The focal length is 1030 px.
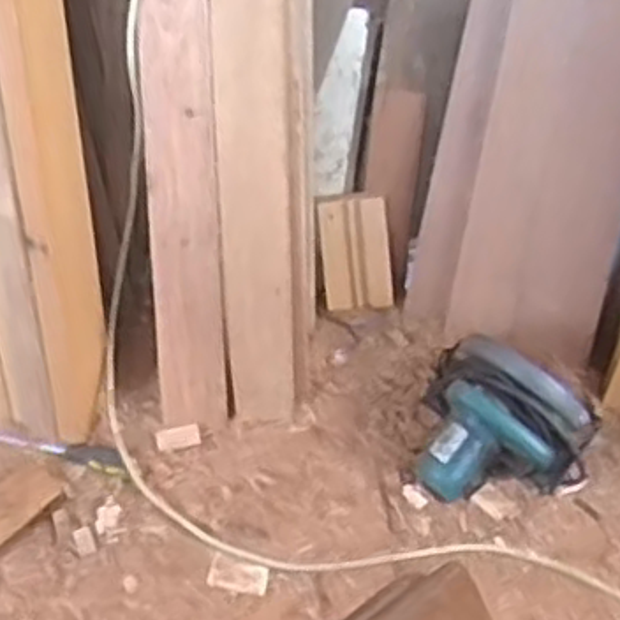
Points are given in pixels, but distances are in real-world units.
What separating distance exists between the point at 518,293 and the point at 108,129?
66.8 centimetres

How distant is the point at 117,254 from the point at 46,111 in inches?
14.67

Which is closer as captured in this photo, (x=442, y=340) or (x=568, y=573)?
(x=568, y=573)

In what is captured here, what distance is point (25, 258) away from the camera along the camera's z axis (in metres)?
1.349

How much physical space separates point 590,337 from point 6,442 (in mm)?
858

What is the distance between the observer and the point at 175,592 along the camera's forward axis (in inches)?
53.54

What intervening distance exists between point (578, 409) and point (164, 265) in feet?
1.893

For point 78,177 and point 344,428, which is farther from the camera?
point 344,428

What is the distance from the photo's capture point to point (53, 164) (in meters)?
1.304

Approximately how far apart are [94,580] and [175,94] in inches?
25.20

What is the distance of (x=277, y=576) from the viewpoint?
137.8 cm

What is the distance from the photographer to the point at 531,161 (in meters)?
1.464

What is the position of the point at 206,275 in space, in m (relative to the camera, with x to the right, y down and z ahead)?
(-0.137, -0.048, 1.401)

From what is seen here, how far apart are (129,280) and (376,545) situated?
548mm

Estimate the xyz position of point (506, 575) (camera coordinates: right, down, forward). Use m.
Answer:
(0.258, 0.345, 1.372)

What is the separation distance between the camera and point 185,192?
1350 mm

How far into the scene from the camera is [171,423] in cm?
149.8

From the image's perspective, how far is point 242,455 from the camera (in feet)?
4.888

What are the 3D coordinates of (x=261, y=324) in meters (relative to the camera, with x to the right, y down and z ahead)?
(-0.065, 0.019, 1.425)

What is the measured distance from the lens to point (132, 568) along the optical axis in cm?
140.7
